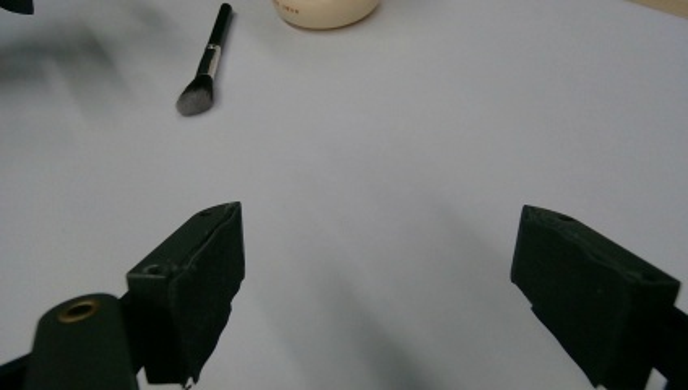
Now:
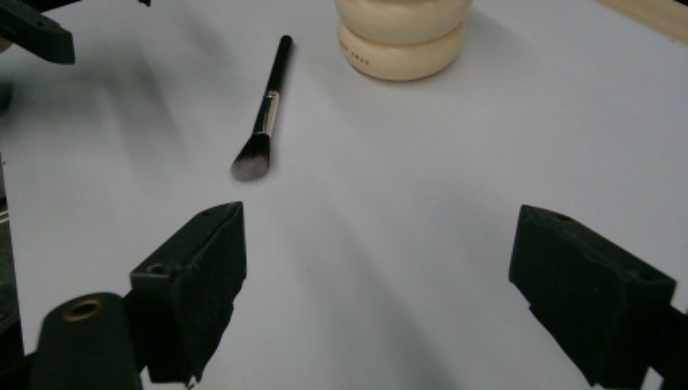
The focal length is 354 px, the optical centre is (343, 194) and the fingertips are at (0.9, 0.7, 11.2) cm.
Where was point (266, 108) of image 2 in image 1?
[209, 57]
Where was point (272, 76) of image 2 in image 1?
[213, 33]
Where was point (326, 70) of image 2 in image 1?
[263, 27]
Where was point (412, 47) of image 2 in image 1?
out of view
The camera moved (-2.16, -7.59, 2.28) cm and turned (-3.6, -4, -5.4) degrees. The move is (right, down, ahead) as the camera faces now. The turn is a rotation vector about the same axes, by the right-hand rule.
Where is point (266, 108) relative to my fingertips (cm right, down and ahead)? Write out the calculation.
In image 1: (209, 57)
Lens distortion: small
Corrected for the turn = (209, 57) rotated by (3.6, 4, 5.4) degrees = (248, 23)
Parallax in y = 23 - 108 = -85 px
Pixels from centre = 23 - 194 = -171 px
Depth = (focal length * move down - pixels from centre * move ahead) / parallax = (354 * (-7.59) - (-171) * 2.28) / (-85) = (-2686.86 - (-389.88)) / (-85) = -2296.98 / (-85) = 27.0 cm
Right of the camera = (x - centre x) * depth / focal length = (266 - 343) * 27.0 / 354 = -5.9 cm
Down from the camera = (y - centre y) * depth / focal length = (108 - 194) * 27.0 / 354 = -6.6 cm
Offset = (right, down, depth) - fingertips = (-5.9, -6.6, 27.0) - (0.9, 0.7, 11.2) = (-6.8, -7.3, 15.8) cm
Between the fingers? no
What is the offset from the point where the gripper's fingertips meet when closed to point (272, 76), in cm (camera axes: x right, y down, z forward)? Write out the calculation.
In image 1: (213, 33)
Lens distortion: small
Corrected for the turn = (213, 33) rotated by (3.6, 4, 5.4) degrees = (253, -1)
Parallax in y = -1 - 76 = -77 px
Pixels from centre = -1 - 194 = -195 px
Depth = (focal length * move down - pixels from centre * move ahead) / parallax = (354 * (-7.59) - (-195) * 2.28) / (-77) = (-2686.86 - (-444.6)) / (-77) = -2242.26 / (-77) = 29.1 cm
Right of the camera = (x - centre x) * depth / focal length = (272 - 343) * 29.1 / 354 = -5.8 cm
Down from the camera = (y - centre y) * depth / focal length = (76 - 194) * 29.1 / 354 = -9.7 cm
Offset = (right, down, depth) - fingertips = (-5.8, -9.7, 29.1) - (0.9, 0.7, 11.2) = (-6.7, -10.4, 17.9) cm
Between the fingers? no
